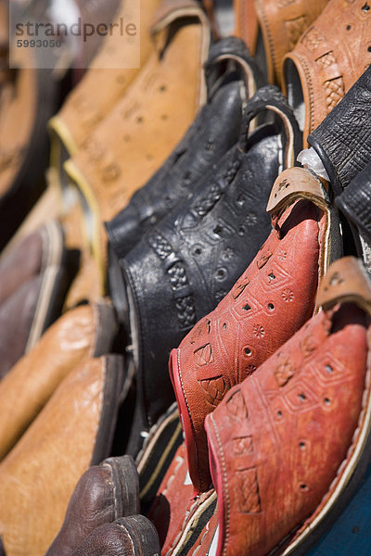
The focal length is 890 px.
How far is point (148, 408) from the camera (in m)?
0.49
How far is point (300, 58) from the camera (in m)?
0.45
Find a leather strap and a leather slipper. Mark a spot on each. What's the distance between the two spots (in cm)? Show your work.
Leather strap: pixel (284, 118), depth: about 43.4 cm
Leather slipper: pixel (202, 247), depth: about 46.0 cm
Offset in the image plane: about 7.4 cm
Depth offset = 46.0 - 43.4 = 2.6 cm
Total distance = sqrt(offset in the image plane^2 + depth offset^2) = sqrt(7.4^2 + 2.6^2) = 7.8 cm
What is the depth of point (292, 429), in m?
0.35
